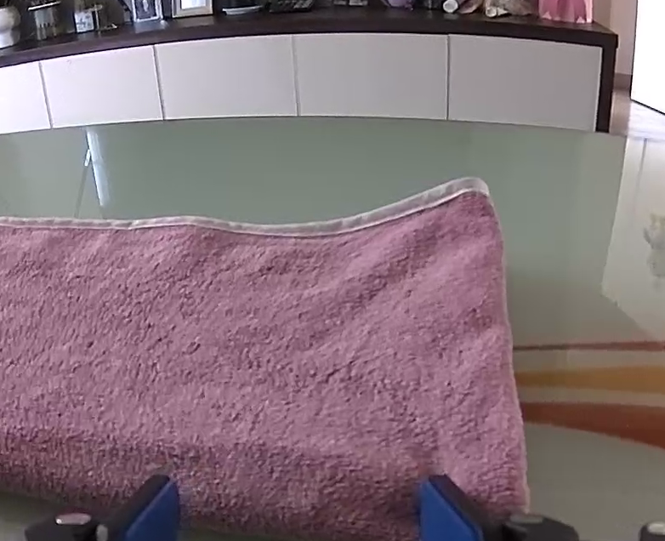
Not the pixel distance, the real one: how far is the surface at column 237, row 43 from the surface at column 485, row 457? Around 5.4 feet
Quick one: depth of the surface at column 656, row 85? Around 8.0 feet
What is the direct line distance between the surface at column 656, row 85 and the surface at column 88, row 407? Around 9.3 feet
Which has the larger distance to the camera, the surface at column 638, row 35 or the surface at column 88, row 407? The surface at column 638, row 35
I'd like to know which is nearer the camera: the surface at column 237, row 43 or the surface at column 485, row 457. The surface at column 485, row 457
